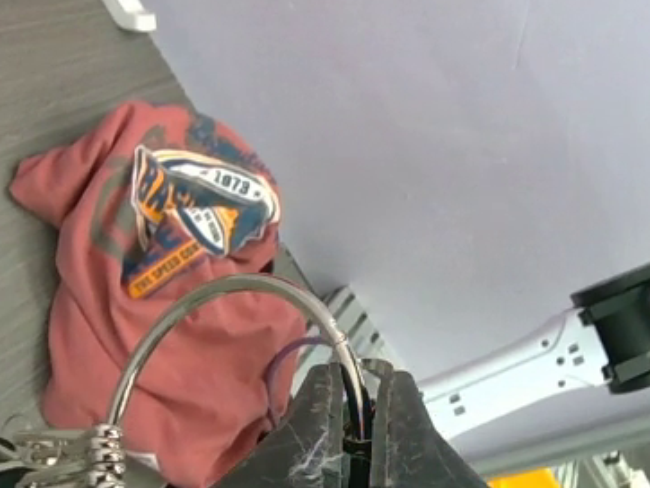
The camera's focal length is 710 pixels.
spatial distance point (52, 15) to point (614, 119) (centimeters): 54
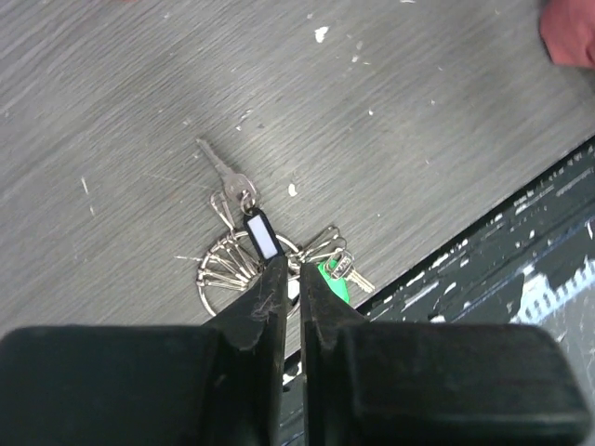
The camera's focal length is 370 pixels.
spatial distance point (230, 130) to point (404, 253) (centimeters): 17
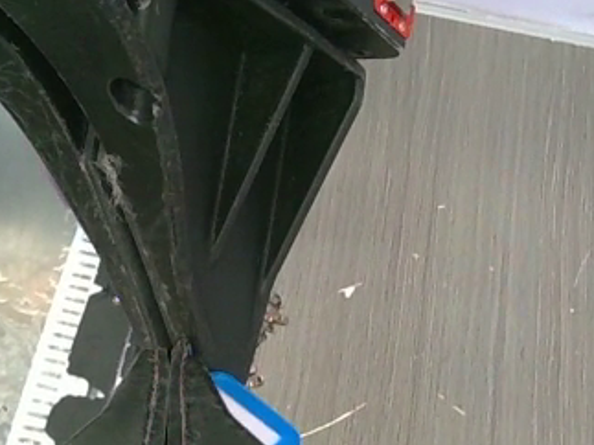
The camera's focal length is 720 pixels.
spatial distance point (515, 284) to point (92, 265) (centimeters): 36
